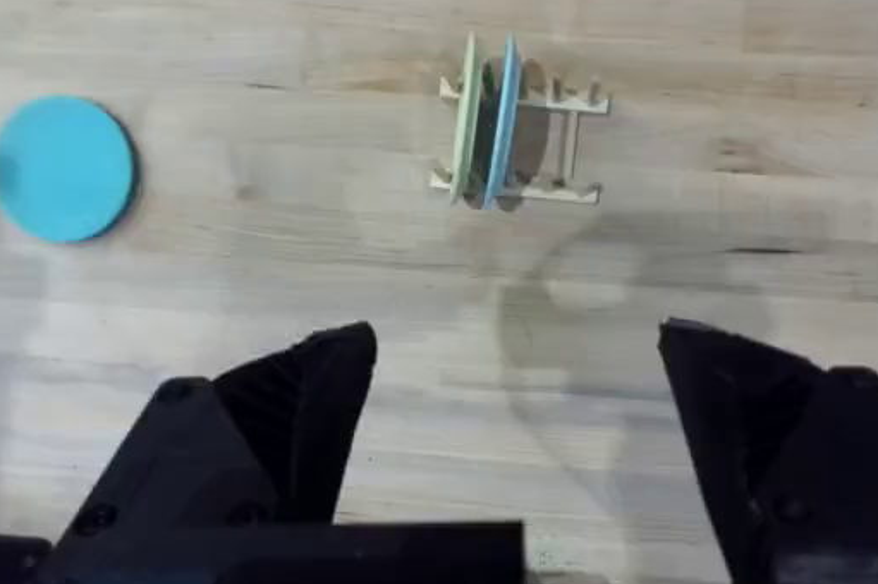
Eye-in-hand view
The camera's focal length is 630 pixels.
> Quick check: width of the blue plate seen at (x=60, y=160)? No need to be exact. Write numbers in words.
one hundred seventeen millimetres
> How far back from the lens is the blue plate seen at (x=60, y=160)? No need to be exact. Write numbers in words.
four hundred ninety-eight millimetres
